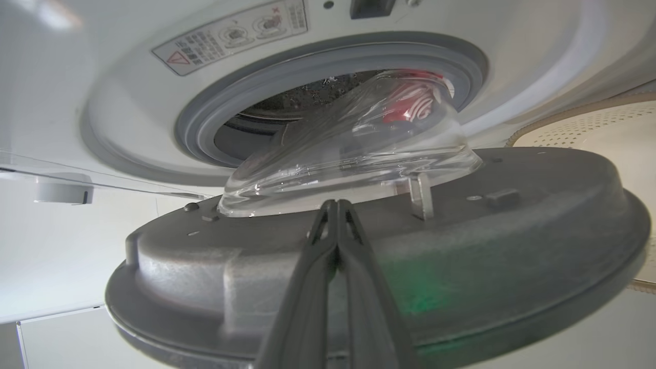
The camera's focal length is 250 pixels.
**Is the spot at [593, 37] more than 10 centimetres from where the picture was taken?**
Yes

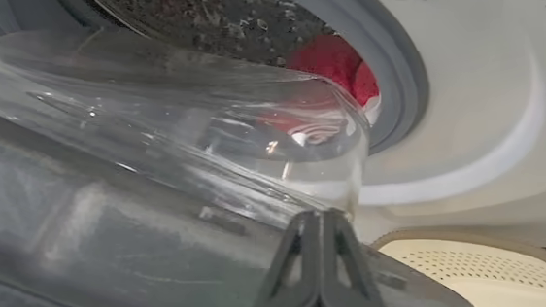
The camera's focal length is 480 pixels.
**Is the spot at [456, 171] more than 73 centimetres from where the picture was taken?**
No

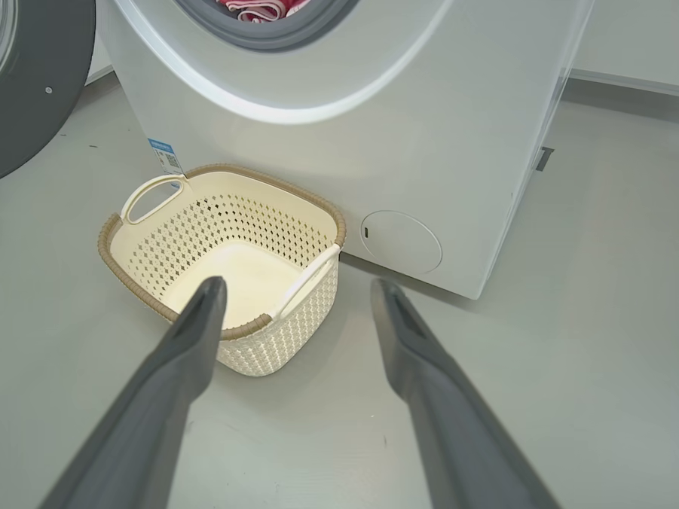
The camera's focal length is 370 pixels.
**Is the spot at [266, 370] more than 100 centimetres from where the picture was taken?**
No

